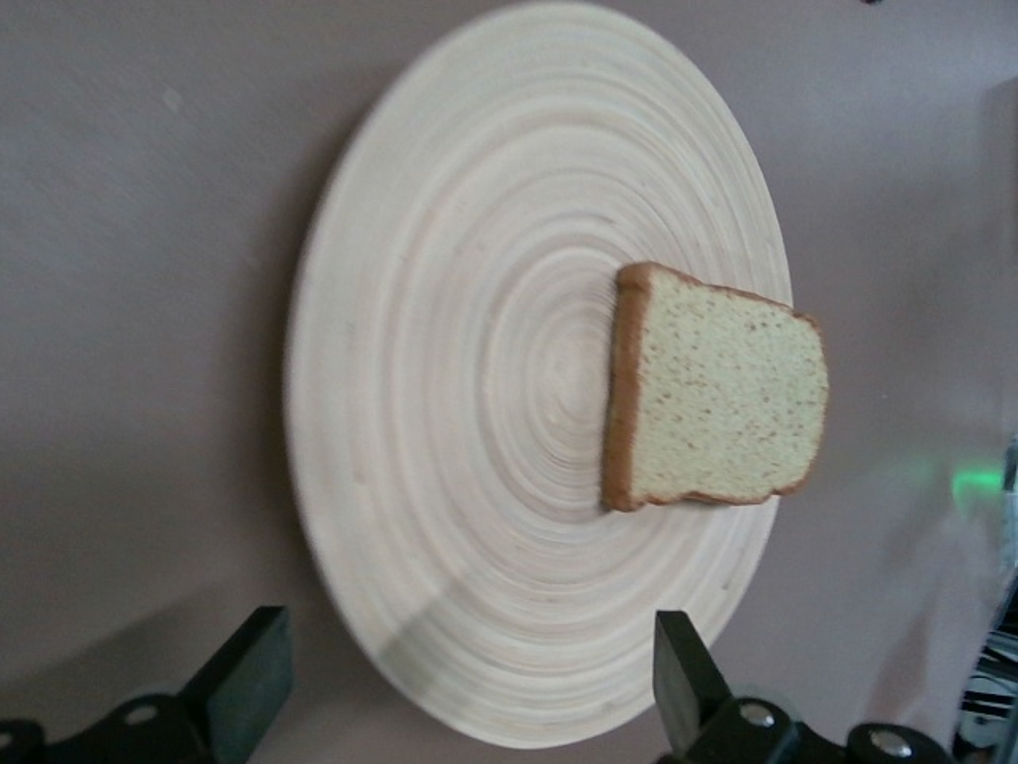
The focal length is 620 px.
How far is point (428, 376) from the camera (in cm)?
22.0
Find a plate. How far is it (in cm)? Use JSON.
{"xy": [552, 150], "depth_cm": 25.1}
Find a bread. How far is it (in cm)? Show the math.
Pixel: (719, 370)
Opposite edges: (709, 501), (726, 288)
Size in the image = sqrt((726 - 709)^2 + (501 - 288)^2) = 214 px
Physical size ≈ 10.6 cm
Distance from the camera = focal length * physical size / size in the image = 620 * 10.6 / 214 = 30.7 cm
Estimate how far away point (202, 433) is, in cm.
18.9
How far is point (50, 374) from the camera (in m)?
0.163
